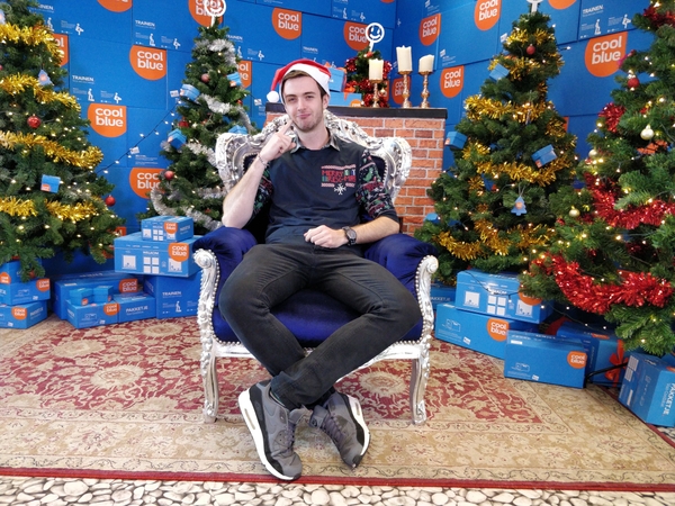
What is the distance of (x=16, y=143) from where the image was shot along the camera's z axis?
3.14 m

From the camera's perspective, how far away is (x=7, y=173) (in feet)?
10.4

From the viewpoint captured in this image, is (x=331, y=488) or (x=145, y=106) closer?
(x=331, y=488)

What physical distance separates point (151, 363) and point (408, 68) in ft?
8.65

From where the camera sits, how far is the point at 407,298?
190 cm

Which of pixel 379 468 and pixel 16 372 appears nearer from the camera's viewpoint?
pixel 379 468

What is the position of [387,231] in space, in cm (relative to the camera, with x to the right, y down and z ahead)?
(22, -10, 227)

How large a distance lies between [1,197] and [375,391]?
8.29 ft

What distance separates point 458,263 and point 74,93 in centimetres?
339

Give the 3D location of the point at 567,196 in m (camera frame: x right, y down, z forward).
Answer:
(1.17, -0.29, 2.63)

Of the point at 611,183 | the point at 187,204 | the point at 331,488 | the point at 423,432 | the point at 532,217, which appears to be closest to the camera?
the point at 331,488

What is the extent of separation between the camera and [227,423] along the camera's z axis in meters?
2.09

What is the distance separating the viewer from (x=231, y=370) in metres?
2.64

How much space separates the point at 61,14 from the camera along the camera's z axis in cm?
414

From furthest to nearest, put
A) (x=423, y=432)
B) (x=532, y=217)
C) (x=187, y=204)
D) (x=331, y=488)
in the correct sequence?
(x=187, y=204)
(x=532, y=217)
(x=423, y=432)
(x=331, y=488)

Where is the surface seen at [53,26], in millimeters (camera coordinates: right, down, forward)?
(-2276, -1816, 4137)

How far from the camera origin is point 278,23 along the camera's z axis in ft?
16.5

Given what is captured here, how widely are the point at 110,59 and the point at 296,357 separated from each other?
370 cm

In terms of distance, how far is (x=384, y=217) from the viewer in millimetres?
2271

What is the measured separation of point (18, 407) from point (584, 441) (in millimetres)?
2309

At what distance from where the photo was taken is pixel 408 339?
202cm

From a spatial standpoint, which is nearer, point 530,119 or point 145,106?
point 530,119

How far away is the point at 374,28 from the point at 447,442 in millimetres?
3387
